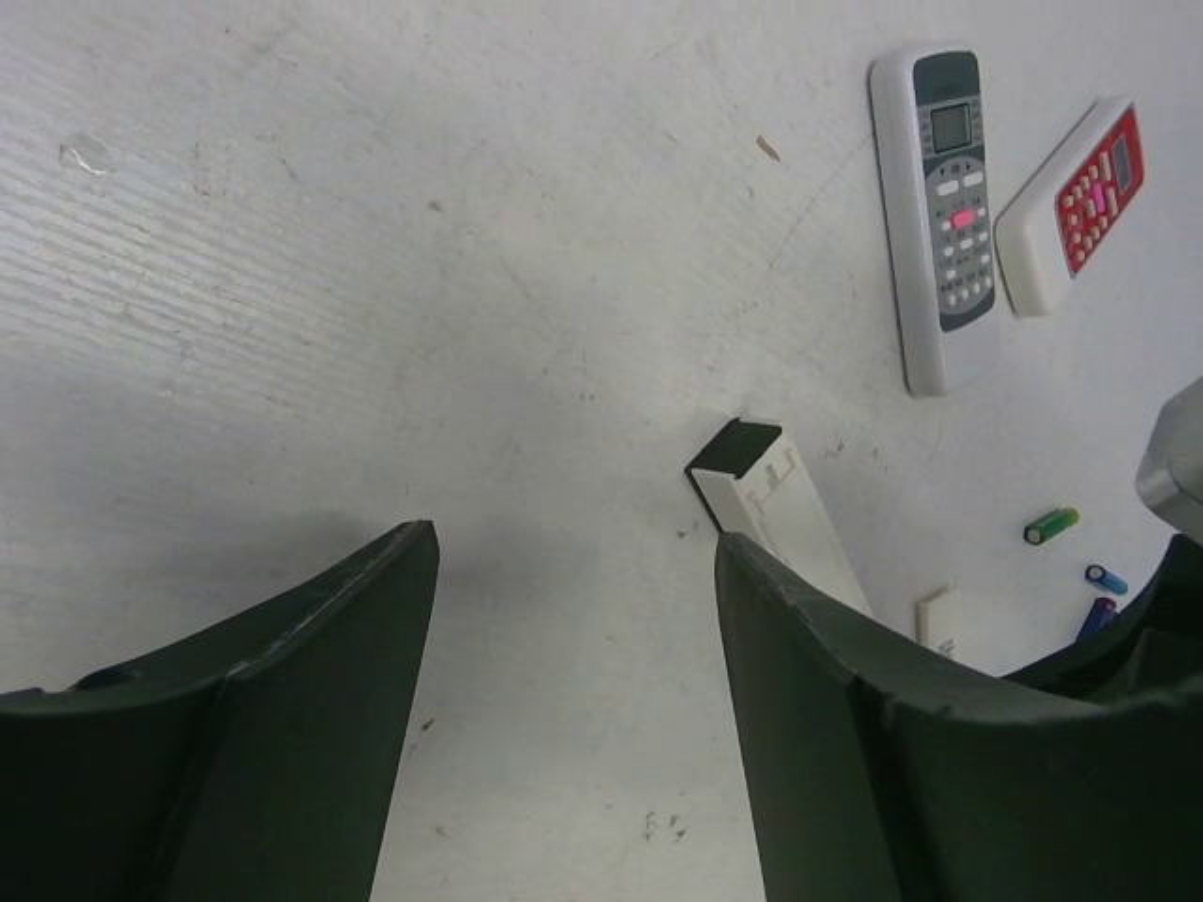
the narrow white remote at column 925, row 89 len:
127 millimetres.
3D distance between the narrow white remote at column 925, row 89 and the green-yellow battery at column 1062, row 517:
248 millimetres.
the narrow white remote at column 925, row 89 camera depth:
264 millimetres.
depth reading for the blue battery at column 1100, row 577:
436 millimetres.
